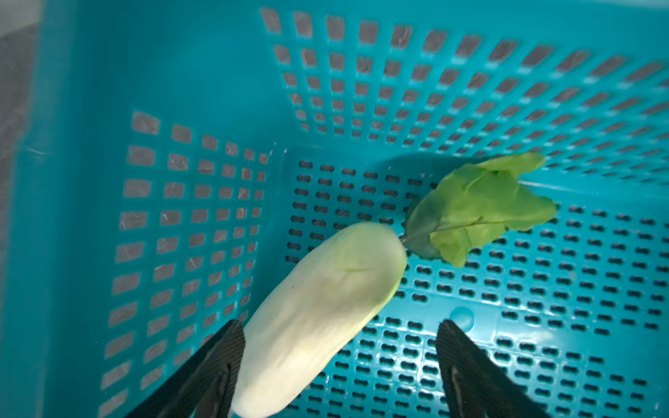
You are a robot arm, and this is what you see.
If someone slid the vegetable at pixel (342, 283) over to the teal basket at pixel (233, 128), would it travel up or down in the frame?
Up
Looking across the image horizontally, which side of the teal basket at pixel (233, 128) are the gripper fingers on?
Right
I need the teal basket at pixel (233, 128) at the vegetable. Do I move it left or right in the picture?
Right
